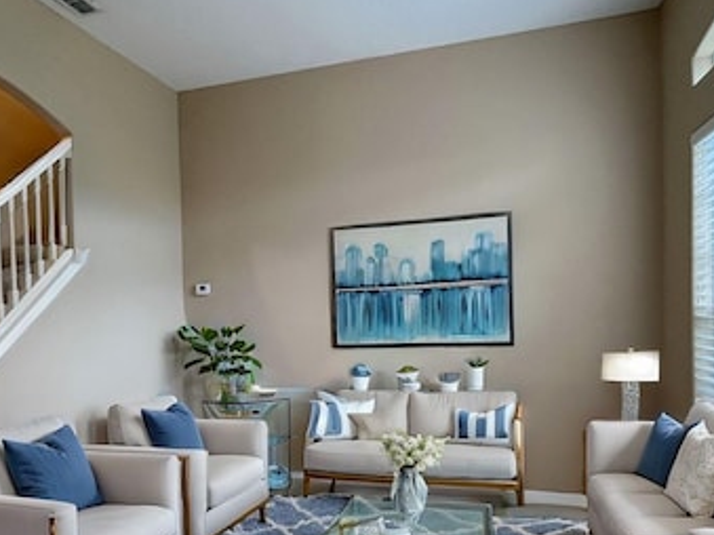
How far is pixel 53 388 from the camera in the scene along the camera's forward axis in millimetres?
3602

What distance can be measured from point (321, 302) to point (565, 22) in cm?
269

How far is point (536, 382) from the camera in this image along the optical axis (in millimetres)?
4650

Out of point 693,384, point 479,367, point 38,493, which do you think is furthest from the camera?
point 479,367

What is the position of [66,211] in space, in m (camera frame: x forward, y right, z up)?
(3.98, -1.98, 0.37)

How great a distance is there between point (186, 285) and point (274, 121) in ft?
5.31

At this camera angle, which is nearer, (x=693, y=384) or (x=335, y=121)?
(x=693, y=384)

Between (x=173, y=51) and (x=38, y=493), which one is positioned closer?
(x=38, y=493)

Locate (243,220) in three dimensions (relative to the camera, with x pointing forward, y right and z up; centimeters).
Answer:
(525, -101, 39)

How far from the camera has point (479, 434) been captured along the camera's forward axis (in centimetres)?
433

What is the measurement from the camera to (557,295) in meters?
4.65

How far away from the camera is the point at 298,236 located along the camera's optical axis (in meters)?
5.15

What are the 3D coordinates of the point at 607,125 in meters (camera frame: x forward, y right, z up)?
(4.64, 1.73, 0.97)

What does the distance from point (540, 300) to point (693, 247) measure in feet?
3.52

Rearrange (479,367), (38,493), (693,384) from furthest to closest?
(479,367)
(693,384)
(38,493)

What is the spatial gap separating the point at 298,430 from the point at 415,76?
3.00 metres

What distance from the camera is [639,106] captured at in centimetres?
460

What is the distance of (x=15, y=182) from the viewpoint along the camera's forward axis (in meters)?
3.55

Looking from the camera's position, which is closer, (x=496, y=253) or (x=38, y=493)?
(x=38, y=493)

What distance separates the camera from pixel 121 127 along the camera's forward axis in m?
4.62

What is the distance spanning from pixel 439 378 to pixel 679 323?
1634 millimetres

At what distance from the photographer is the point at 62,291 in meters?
3.76

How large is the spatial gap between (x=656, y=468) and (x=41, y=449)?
10.2ft
